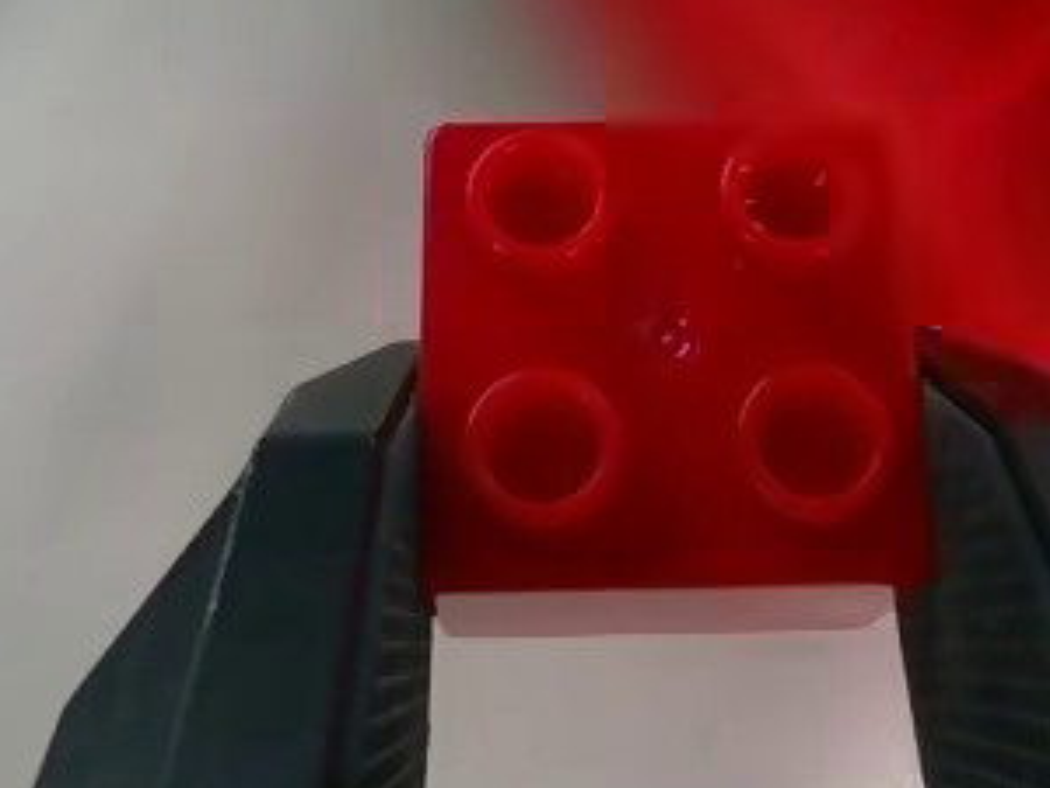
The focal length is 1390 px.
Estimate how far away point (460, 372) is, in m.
0.087
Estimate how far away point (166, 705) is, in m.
0.063
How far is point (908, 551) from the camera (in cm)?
8.3
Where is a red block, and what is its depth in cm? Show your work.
Pixel: (663, 320)
Opposite edges: (421, 358), (911, 358)
Apparent size = 911 - 421 = 490 px
Real size ≈ 3.1 cm
Depth = focal length * real size / apparent size = 1390 * 3.1 / 490 = 8.8 cm
